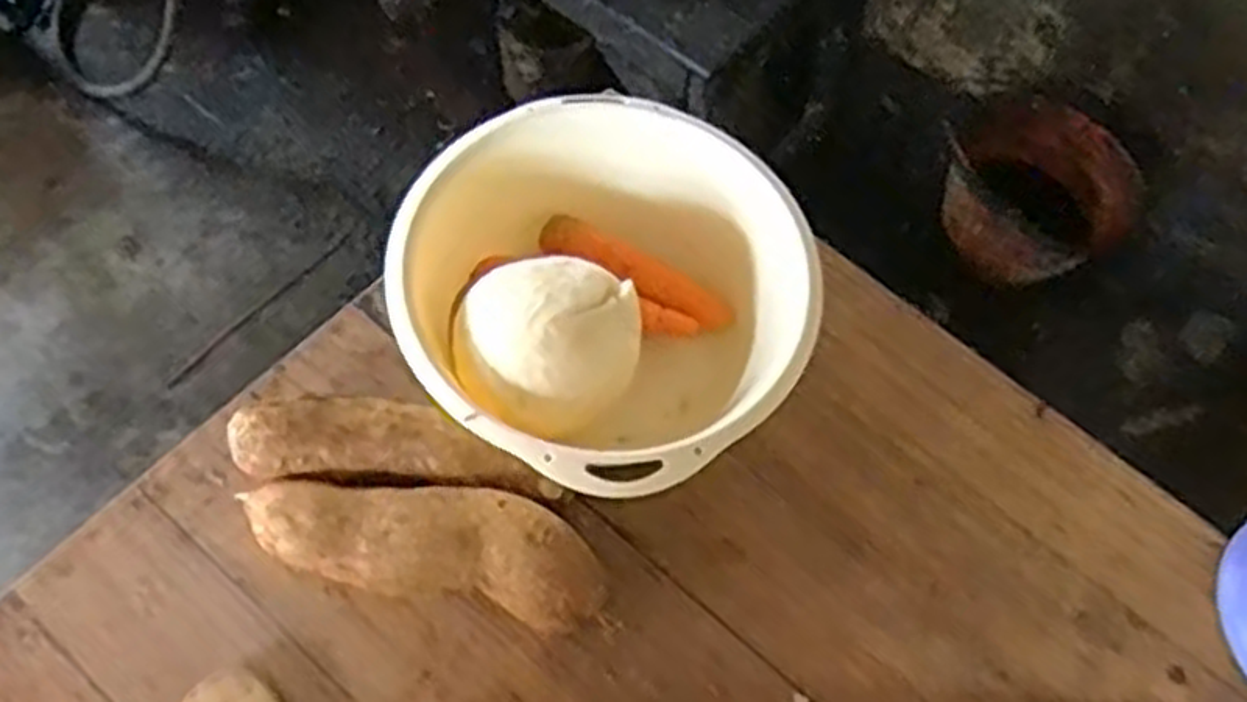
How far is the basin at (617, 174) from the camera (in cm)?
65.3
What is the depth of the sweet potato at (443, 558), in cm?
60.3
